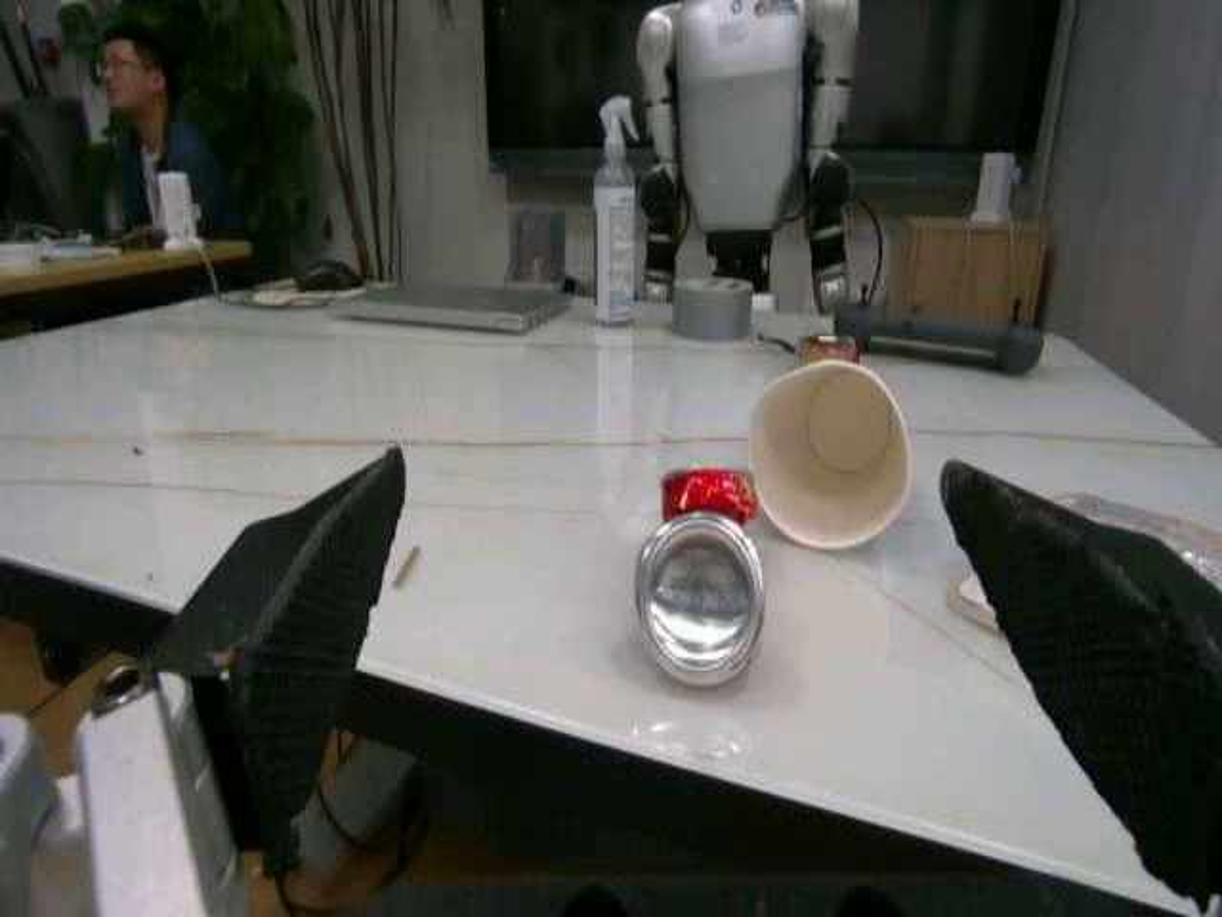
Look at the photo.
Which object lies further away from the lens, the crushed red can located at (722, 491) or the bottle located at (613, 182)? bottle
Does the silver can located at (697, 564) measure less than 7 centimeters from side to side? Yes
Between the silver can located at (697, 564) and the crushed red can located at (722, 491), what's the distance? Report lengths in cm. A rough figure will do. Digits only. 7
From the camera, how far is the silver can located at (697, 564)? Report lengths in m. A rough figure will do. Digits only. 0.27
